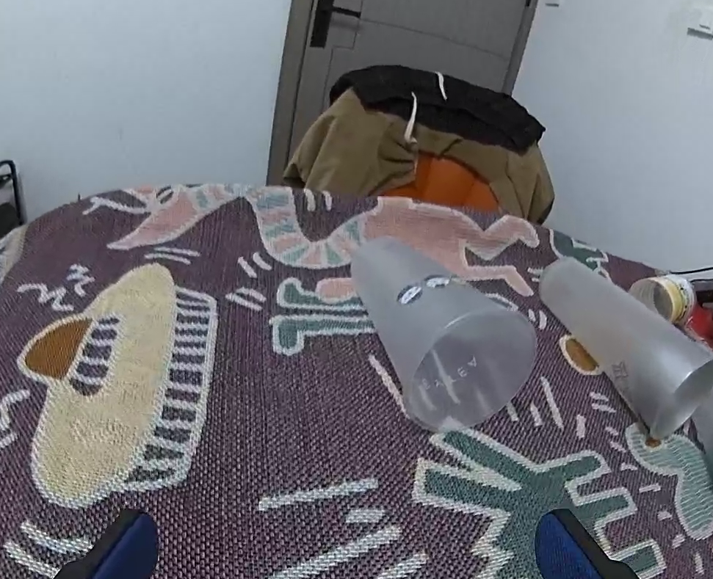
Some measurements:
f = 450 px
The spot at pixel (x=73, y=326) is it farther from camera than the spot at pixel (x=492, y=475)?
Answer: yep
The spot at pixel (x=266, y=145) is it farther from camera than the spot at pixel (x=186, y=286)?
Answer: yep
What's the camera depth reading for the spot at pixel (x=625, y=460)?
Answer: 277 mm
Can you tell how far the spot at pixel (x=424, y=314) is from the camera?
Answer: 251 mm
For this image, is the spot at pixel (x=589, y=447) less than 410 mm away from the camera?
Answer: yep
